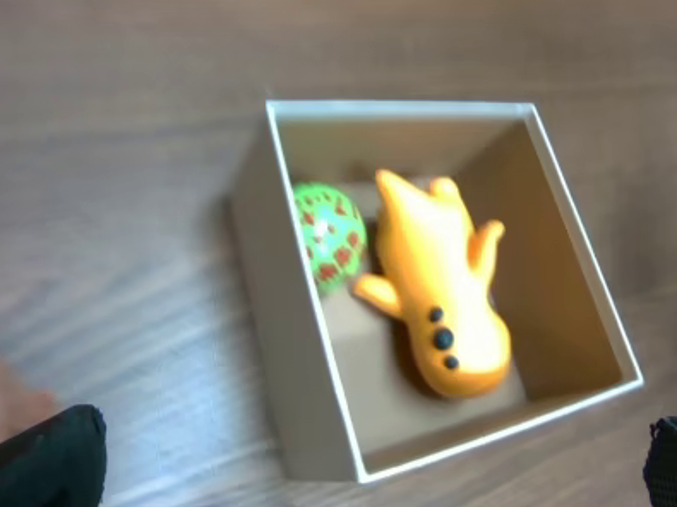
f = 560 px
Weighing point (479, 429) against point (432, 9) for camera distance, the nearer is point (479, 429).
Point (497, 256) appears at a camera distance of 40.9 centimetres.
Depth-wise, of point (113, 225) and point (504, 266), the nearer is point (113, 225).
